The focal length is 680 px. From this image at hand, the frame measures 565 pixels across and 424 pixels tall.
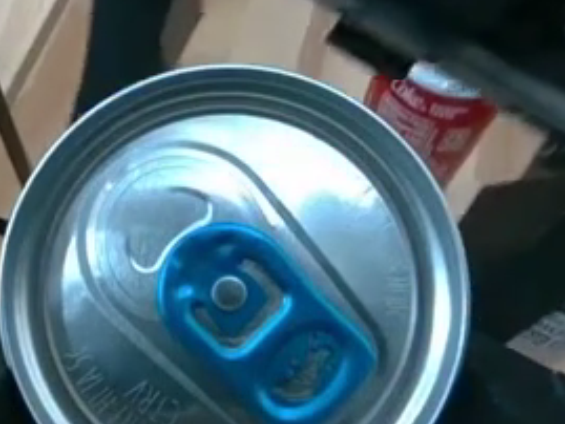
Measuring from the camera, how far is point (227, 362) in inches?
2.88

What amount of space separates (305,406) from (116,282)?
2.4 centimetres

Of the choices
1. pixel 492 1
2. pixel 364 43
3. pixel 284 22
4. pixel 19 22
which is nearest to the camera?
pixel 492 1

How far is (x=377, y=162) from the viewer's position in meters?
0.079

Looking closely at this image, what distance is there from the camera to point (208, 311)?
75 millimetres

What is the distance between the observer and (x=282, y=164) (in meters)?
0.077

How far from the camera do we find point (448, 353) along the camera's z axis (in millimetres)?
77

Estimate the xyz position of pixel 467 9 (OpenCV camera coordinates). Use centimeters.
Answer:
(3.4, -3.9, 13.7)

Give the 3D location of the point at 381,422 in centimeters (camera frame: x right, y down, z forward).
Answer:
(1.0, 2.2, 7.6)

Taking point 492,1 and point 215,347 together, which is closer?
point 215,347

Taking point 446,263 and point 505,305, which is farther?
point 505,305

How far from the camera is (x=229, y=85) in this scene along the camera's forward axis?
3.01 inches

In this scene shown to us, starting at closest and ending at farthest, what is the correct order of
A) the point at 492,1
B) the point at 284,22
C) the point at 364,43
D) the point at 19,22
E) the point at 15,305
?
the point at 15,305 → the point at 492,1 → the point at 364,43 → the point at 19,22 → the point at 284,22

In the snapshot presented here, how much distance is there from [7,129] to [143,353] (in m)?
0.252

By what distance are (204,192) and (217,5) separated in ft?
1.542

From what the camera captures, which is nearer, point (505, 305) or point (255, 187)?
point (255, 187)

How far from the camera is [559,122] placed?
149 mm

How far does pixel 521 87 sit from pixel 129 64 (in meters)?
0.078

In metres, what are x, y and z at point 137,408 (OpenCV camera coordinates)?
(-0.016, 0.022, 0.074)

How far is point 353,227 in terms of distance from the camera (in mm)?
78

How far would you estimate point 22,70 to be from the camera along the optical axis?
0.297 meters

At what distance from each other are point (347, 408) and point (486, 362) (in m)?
0.018

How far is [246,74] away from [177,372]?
0.034 m
